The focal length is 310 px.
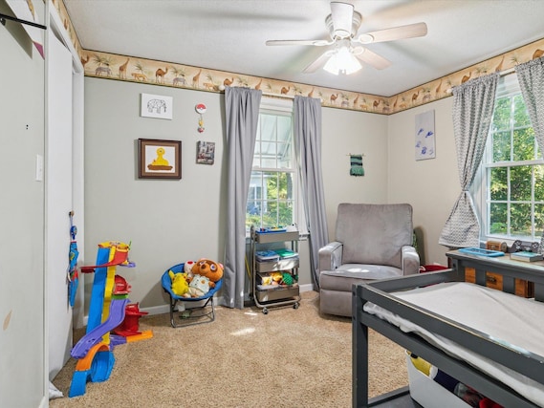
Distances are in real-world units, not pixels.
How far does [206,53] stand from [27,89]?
1.70m

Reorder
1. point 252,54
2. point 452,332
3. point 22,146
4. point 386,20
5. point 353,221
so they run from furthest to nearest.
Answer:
point 353,221 → point 252,54 → point 386,20 → point 22,146 → point 452,332

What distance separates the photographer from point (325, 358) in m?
2.14

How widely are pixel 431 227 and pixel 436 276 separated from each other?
212cm

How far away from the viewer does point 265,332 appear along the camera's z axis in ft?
8.53

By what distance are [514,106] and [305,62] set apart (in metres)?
1.99

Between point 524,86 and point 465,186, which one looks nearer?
point 524,86

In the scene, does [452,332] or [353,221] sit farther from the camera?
[353,221]

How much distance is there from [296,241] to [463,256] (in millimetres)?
1884

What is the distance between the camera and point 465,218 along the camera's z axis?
9.88ft

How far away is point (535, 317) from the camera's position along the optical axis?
1099mm

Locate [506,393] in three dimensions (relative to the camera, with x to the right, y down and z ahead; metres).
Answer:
(0.62, 0.50, 0.79)

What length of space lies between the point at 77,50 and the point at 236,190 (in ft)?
5.82

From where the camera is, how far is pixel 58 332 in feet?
6.65

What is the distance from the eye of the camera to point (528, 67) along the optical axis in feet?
8.12

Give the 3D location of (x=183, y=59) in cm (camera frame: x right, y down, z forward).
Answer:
(-84, -137, 299)

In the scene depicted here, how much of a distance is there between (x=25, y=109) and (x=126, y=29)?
4.49ft

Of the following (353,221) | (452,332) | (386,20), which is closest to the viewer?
(452,332)

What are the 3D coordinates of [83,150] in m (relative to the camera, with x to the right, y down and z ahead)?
(-1.64, -0.47, 2.78)

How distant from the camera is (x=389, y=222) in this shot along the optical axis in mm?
3267

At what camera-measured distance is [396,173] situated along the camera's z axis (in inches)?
158

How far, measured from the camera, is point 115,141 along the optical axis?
2900mm
